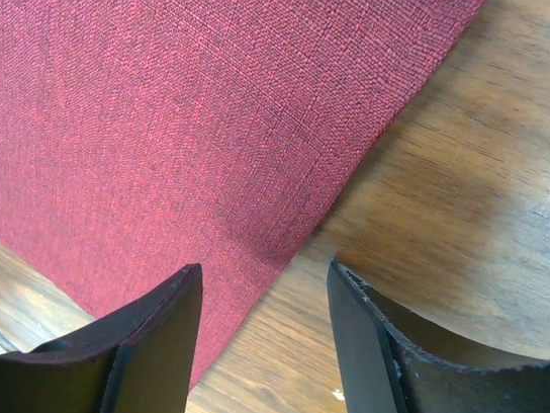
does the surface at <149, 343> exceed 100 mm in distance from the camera nope
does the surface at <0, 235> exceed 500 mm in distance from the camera nope
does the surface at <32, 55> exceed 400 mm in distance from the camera nope
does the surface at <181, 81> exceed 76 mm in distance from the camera yep
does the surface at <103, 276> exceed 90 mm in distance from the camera yep
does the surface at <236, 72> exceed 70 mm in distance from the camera yep
